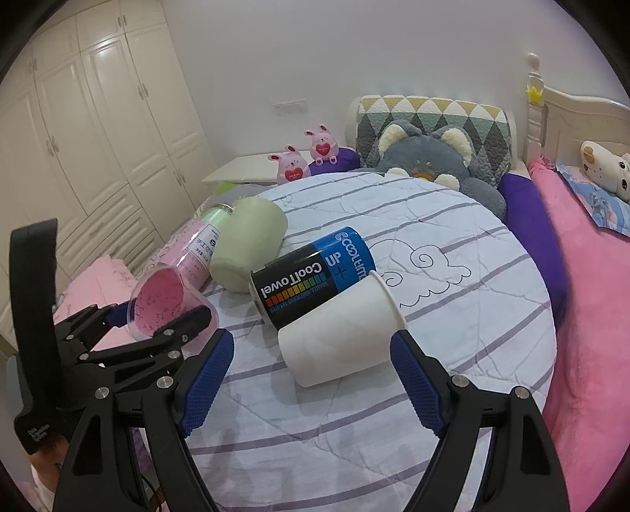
- How much distance lies between the point at (258, 204) and the point at (376, 289), point to point?
A. 4 inches
B. 8 inches
- B
- Tell me the distance between the point at (279, 145) and the point at (466, 308).
A. 31 inches
B. 127 inches
C. 62 inches
- C
- Can you estimate how far the point at (151, 143) is from the point at (416, 130)?
A. 14 inches
B. 24 inches
C. 70 inches
D. 41 inches
- C
- Tell me how much more distant the point at (151, 143) is than the point at (376, 289).
A. 47 inches
B. 23 inches
C. 33 inches
- A
